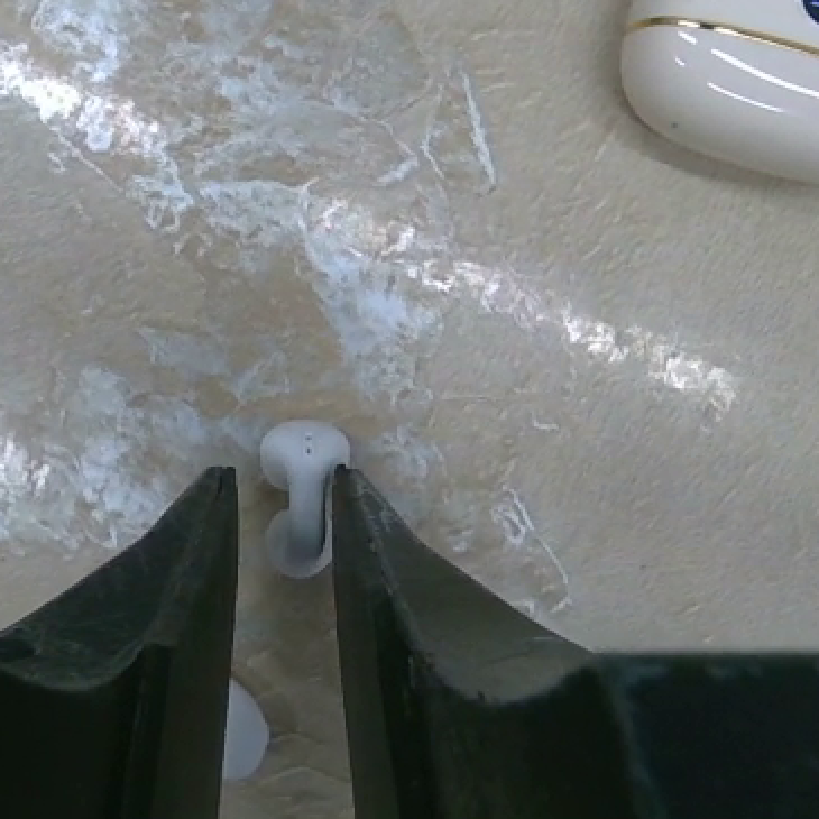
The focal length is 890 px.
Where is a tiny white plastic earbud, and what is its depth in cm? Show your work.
Pixel: (301, 452)
Edges: (306, 420), (306, 575)
Size in the image = 575 - 420 = 155 px
True size ≈ 2.9 cm
Depth = focal length · true size / size in the image = 890 · 2.9 / 155 = 16.7 cm
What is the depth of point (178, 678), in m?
0.063
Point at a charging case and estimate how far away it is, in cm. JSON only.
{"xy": [804, 21], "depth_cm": 13.3}
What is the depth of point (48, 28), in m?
0.159
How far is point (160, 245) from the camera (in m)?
0.162
